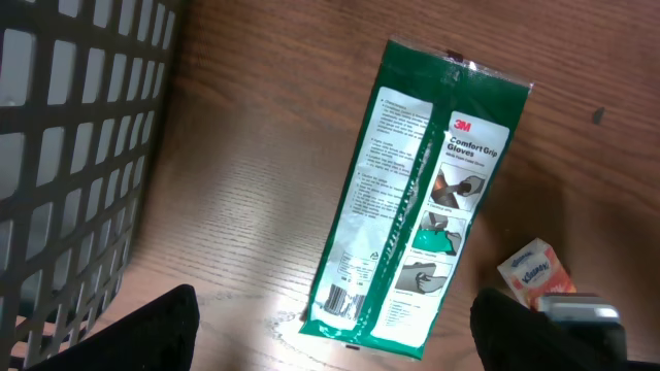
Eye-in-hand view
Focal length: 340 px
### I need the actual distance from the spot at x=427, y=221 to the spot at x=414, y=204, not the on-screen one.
About 0.8 in.

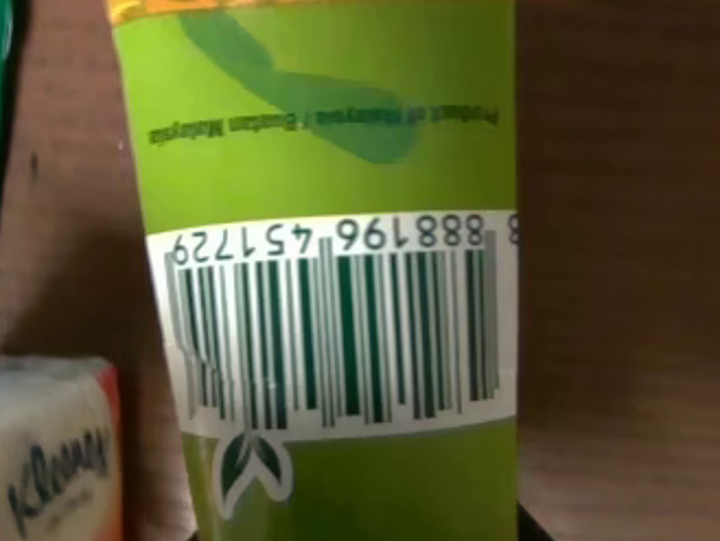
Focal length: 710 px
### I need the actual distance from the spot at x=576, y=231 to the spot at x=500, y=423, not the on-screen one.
About 2.3 in.

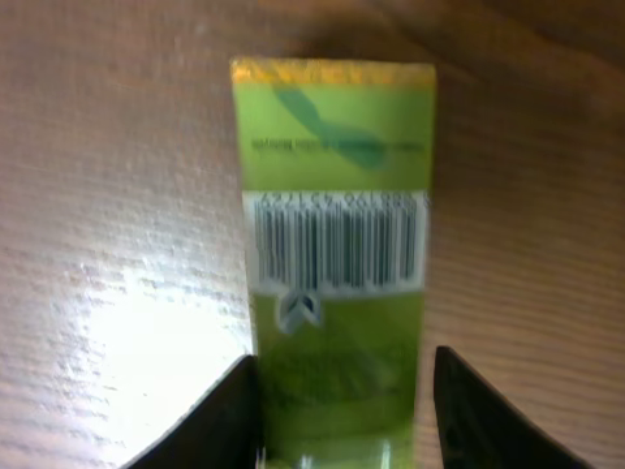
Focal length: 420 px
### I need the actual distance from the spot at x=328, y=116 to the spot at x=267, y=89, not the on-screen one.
About 0.5 in.

